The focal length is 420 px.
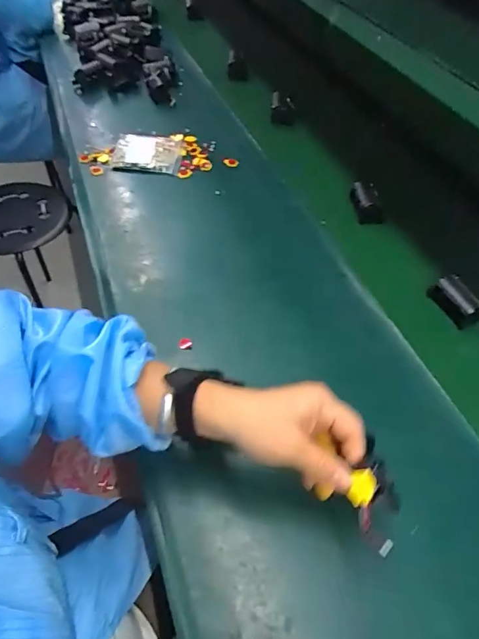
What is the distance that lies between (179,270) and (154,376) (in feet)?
0.954

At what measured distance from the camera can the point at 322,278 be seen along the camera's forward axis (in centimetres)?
59.0

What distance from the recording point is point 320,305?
1.878 feet

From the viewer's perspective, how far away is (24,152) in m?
1.532

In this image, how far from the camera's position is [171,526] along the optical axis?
400mm

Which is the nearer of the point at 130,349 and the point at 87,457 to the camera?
the point at 130,349

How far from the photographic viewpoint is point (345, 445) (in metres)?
0.338

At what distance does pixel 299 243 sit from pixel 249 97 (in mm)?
617

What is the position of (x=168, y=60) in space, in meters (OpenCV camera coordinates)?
(-0.174, -0.637, 1.032)

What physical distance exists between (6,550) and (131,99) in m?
1.012

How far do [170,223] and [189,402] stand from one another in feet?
1.437

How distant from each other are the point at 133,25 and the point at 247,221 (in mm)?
878

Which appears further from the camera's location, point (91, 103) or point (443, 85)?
point (443, 85)

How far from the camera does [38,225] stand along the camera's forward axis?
1196 mm

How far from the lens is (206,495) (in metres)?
0.426

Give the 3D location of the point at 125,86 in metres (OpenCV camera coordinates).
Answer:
(-0.284, -0.579, 1.039)

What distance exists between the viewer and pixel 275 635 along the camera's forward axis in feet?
1.157

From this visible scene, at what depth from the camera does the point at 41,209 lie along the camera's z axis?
1.214 m

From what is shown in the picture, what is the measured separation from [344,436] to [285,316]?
249 millimetres

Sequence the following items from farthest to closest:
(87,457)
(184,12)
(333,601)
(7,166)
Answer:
(7,166) > (184,12) > (87,457) > (333,601)

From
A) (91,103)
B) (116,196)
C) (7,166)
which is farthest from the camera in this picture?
(7,166)

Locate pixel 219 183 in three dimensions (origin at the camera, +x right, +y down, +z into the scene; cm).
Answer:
(-3.7, -24.6, 76.1)

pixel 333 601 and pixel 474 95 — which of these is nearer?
pixel 333 601
